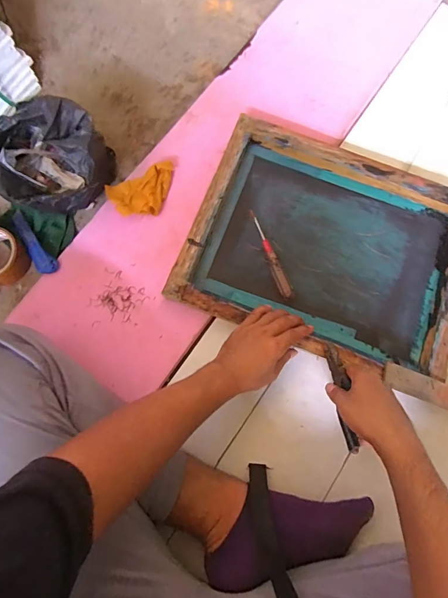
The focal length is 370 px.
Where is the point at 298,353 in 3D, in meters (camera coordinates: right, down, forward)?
(0.121, 0.085, 0.610)

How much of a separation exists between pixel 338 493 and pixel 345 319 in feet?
0.838

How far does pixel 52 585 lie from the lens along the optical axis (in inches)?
11.75

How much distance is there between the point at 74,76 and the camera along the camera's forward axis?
687 mm

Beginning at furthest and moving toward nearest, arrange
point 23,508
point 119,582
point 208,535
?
point 208,535, point 119,582, point 23,508

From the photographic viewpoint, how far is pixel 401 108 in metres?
0.676

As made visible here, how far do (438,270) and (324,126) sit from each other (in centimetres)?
33.4

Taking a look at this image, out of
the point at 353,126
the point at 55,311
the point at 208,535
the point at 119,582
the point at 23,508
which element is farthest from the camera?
the point at 353,126

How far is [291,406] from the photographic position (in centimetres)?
60.0

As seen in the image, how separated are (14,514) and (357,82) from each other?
81.2cm

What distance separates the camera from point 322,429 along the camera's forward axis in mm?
597

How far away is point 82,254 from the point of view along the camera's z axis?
0.624 meters

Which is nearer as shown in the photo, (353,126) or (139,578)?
(139,578)

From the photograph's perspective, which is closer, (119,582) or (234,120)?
(119,582)

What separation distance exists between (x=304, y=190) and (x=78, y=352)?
0.469 m

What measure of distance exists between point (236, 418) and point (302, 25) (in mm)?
753

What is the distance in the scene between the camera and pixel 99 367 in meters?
0.606

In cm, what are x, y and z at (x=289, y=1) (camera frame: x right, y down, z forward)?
(13.5, -60.8, 70.0)

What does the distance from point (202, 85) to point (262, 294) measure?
430 mm

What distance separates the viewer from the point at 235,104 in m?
0.668

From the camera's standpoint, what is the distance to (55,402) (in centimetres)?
47.1

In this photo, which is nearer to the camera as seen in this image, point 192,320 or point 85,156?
point 85,156

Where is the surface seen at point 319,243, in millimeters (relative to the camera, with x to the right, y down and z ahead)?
(165, -98, 627)
